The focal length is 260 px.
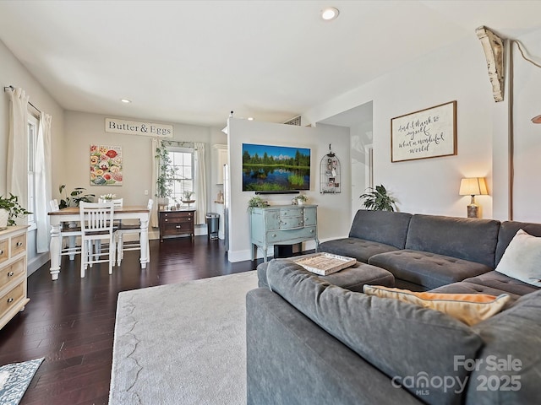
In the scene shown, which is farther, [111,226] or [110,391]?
[111,226]

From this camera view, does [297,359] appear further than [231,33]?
No

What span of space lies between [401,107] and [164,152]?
5050 mm

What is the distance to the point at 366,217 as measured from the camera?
3.67 m

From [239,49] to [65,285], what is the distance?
3.53 m

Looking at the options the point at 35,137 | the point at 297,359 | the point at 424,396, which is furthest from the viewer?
the point at 35,137

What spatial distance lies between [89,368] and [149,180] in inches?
196

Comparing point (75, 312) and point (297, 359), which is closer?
point (297, 359)

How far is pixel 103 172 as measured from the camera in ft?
18.9

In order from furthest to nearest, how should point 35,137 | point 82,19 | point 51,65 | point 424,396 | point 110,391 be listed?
point 35,137 > point 51,65 > point 82,19 > point 110,391 > point 424,396

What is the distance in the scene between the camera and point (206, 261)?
4.34 metres

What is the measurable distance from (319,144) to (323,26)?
2709 mm

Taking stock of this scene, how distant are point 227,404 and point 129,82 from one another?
4.26 meters

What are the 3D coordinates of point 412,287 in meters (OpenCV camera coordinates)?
(1.27, 0.76, 2.36)

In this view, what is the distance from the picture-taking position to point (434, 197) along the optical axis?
3322 mm

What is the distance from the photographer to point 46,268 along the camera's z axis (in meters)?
3.94

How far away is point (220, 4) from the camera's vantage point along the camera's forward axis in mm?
2332

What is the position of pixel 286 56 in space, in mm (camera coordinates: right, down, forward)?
(191, -1790, 3234)

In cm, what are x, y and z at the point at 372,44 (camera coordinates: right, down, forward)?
(115, -180, 300)

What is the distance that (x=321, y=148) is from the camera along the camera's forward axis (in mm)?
5293

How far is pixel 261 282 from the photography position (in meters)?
2.19

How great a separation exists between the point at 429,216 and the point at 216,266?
9.77 feet

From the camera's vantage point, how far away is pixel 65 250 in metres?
4.04
